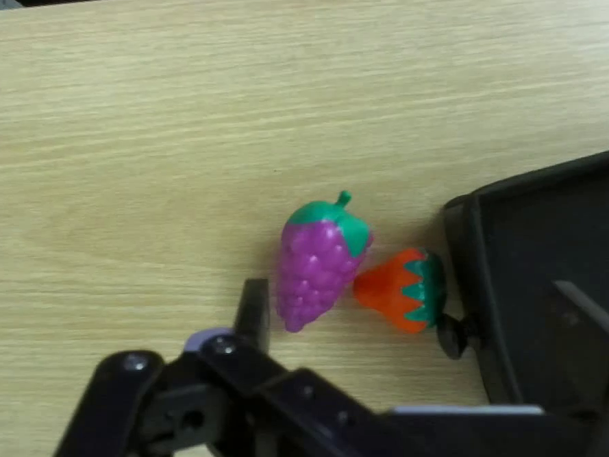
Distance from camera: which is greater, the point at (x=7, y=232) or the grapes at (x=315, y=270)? The point at (x=7, y=232) is further.
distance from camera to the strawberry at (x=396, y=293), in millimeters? Roughly 255 millimeters from the viewpoint.
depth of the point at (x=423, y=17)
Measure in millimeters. It's roughly 288 millimeters from the lens.
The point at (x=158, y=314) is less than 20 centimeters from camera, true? No
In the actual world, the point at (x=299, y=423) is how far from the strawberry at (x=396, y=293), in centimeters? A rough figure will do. Estimated: 18 centimeters.
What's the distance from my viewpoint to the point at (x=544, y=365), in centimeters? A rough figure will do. It's roughly 28 centimeters from the lens.
